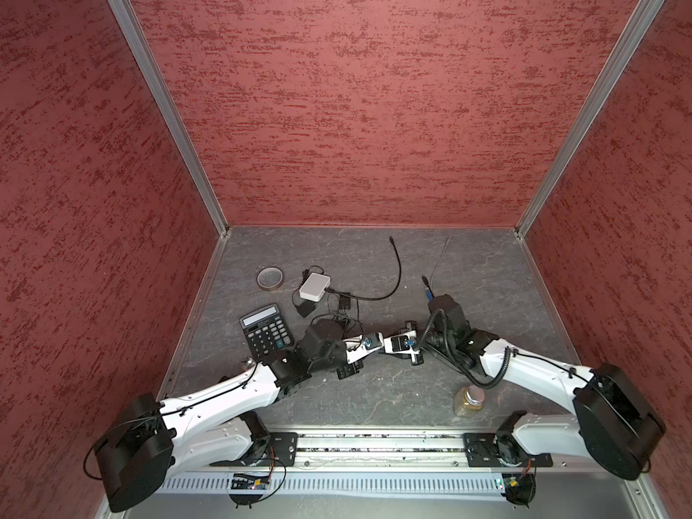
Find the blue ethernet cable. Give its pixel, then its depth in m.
(429, 293), 1.041 m
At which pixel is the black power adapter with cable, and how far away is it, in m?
(305, 309), 0.990 m
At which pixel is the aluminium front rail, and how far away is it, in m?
(321, 451), 0.764 m
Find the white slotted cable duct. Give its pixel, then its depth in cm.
(286, 485), 71.2 cm
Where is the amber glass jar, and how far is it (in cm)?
(468, 401), 73.5 cm
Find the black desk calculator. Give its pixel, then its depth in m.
(266, 330), 0.929 m
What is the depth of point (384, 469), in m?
0.73
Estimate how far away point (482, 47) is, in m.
0.79
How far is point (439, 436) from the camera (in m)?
0.79
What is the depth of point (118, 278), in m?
0.73
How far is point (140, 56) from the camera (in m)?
0.79
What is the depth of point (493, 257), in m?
1.16
